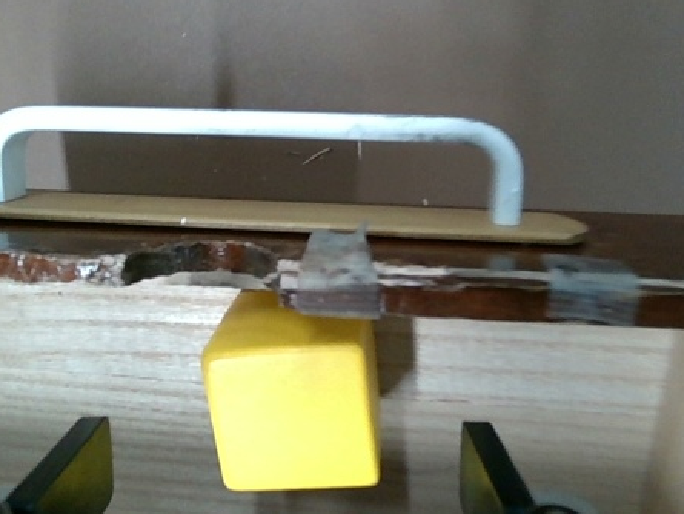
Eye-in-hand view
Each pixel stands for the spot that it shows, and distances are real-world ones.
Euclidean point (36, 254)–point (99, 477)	60 mm
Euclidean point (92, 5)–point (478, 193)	236 mm
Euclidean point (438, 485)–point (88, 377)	149 mm
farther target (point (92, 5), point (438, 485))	point (92, 5)
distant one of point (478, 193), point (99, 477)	point (478, 193)
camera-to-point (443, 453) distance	242 mm
